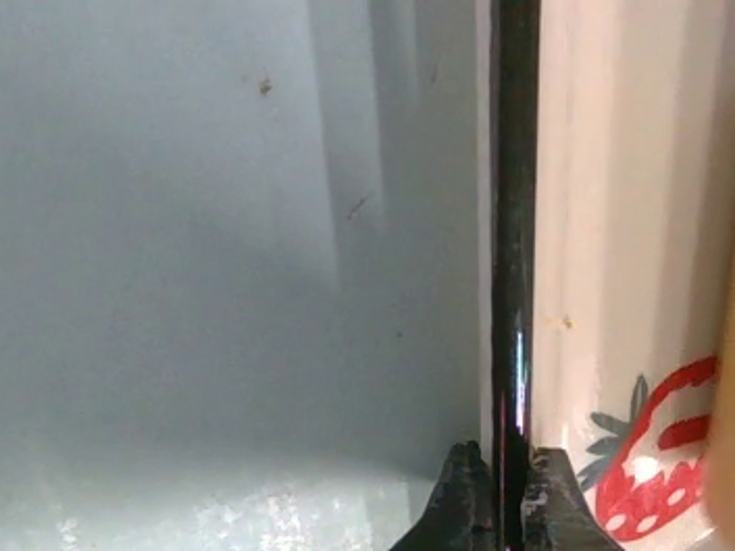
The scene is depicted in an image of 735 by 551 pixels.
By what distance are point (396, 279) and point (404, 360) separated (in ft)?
0.046

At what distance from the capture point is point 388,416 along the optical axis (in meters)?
0.133

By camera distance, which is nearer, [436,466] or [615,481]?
[436,466]

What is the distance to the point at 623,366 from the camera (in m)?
0.154

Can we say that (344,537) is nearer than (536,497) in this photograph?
No

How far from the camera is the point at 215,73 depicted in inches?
3.88

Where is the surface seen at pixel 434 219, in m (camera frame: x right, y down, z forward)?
(0.009, -0.007, 0.121)

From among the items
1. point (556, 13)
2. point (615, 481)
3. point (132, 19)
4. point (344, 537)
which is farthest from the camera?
point (615, 481)

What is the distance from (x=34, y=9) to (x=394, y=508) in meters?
0.089

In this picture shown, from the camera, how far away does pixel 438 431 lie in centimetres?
14.0

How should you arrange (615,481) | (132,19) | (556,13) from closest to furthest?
(132,19)
(556,13)
(615,481)

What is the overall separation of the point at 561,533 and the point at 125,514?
5.5 centimetres

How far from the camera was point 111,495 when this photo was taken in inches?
4.54

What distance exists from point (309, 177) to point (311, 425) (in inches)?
1.44

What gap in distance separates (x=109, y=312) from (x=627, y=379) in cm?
9.3

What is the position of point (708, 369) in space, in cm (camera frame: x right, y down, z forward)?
(6.8, 1.8, 17.0)

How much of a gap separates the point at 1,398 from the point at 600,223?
84mm

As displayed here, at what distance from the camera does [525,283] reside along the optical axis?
114 millimetres

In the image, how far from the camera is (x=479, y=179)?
0.122 m

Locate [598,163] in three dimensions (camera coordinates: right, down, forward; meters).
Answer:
(0.034, -0.016, 0.129)

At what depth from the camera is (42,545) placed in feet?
0.372

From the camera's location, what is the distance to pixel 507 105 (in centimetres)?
10.7
